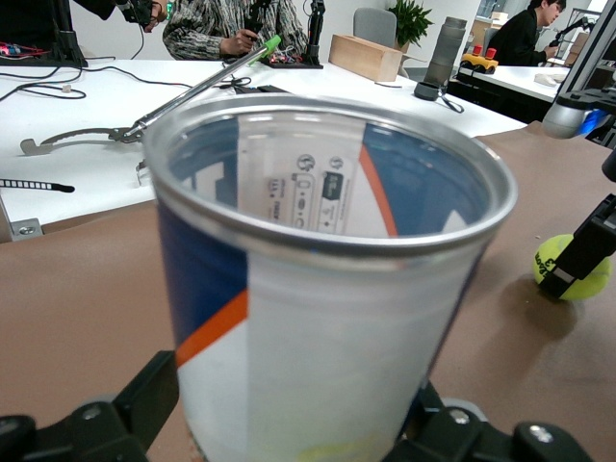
> If I want the fingers aimed exactly at the can at (318, 290), how do I shift them without going forward? Report lengths in cm. No need to be exact.
The alignment correction needed for the can at (318, 290) in the end effector's frame is 1 cm right and 6 cm up.
> What direction, left or right, puts the gripper in line with the ball at (593, 280)?
Relative to the end effector, the ball at (593, 280) falls on the right.
> Estimate how much forward motion is left before the fingertips come level with the ball at (593, 280). Report lengths in cm. No need to be exact.
In the gripper's forward direction, the gap from the tips to the ball at (593, 280) measures 19 cm.
